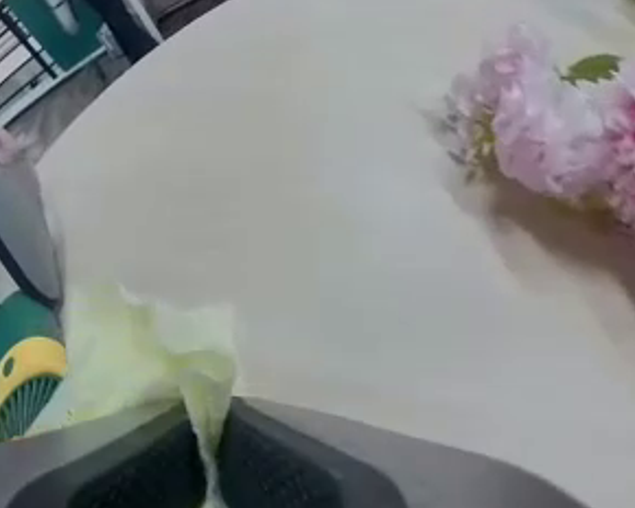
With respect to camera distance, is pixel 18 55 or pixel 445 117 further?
pixel 18 55

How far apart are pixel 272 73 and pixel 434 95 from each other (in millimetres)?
115

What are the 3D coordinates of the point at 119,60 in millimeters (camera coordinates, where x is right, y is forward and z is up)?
(-1554, 2139, 1640)

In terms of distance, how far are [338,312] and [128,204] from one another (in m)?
0.147

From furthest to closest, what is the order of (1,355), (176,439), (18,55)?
1. (18,55)
2. (1,355)
3. (176,439)

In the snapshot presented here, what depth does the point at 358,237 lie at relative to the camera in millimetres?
144

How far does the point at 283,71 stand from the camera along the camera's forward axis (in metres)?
0.222

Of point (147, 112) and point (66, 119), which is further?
point (66, 119)

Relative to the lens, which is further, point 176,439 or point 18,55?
point 18,55

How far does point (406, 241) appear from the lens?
14.0cm

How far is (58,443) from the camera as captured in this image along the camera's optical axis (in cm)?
5.4

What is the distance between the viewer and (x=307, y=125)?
18.5 cm

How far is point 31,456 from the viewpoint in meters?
0.045

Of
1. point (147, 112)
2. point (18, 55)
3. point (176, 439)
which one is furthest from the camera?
point (18, 55)

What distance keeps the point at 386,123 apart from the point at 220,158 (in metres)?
0.096

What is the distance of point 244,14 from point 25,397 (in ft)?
1.276

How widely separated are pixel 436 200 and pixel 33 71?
11.712ft

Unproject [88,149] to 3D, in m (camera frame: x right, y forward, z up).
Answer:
(-0.197, 0.235, 0.093)

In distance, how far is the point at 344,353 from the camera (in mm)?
122

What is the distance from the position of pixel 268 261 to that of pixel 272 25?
0.820ft

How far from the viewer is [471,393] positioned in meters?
0.109

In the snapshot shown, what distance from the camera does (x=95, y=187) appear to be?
202 mm

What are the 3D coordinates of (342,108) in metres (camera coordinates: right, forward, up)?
(0.017, 0.187, 0.084)
